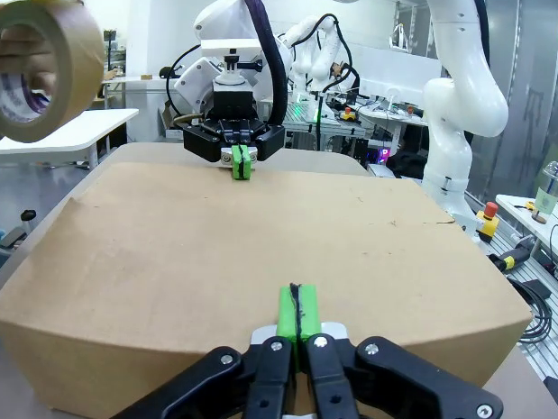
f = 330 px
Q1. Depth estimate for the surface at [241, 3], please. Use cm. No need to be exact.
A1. 43 cm.

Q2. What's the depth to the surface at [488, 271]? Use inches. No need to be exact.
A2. 8 in.

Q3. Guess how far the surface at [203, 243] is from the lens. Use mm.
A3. 215 mm.

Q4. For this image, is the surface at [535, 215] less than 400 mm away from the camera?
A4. No.

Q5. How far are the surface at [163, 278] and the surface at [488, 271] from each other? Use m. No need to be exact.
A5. 0.23 m.

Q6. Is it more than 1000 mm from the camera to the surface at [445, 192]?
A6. No.

